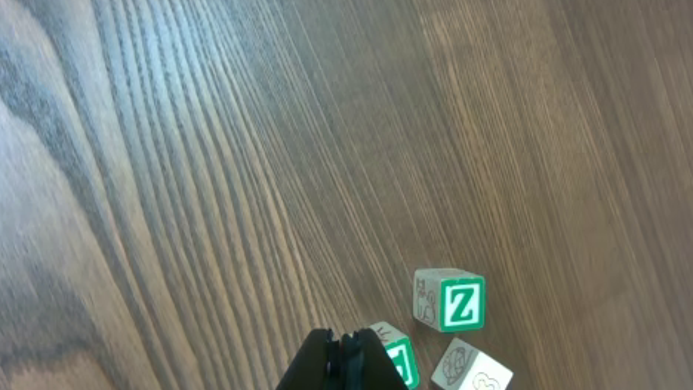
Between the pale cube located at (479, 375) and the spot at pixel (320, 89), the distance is 7.4 in.
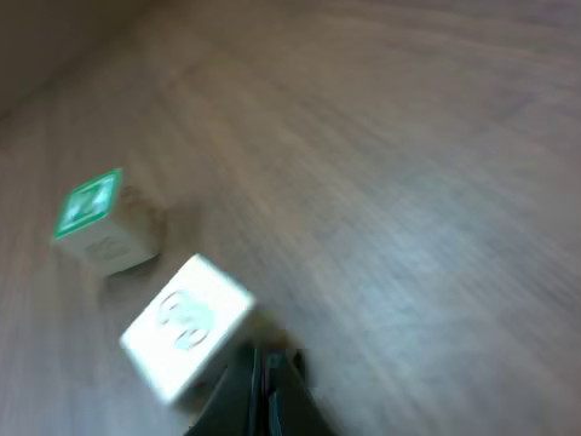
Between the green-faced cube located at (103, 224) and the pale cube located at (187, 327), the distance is 3.3 in.
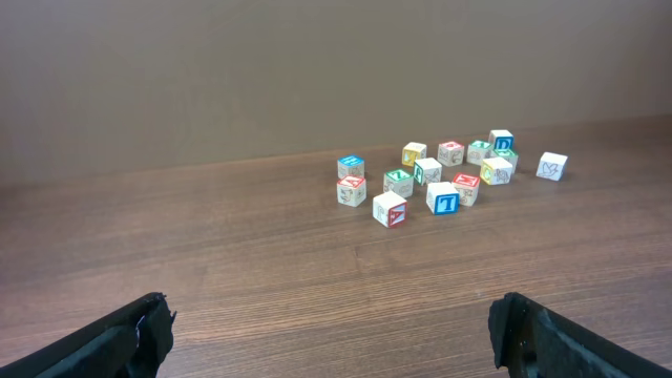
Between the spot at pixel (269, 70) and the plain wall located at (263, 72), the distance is 0.4 in.
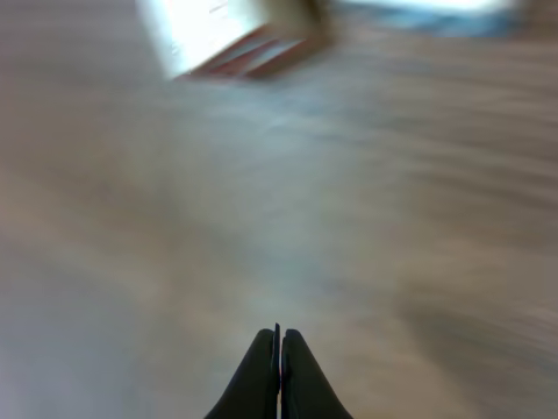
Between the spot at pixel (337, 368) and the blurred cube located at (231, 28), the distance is 4.9 in.
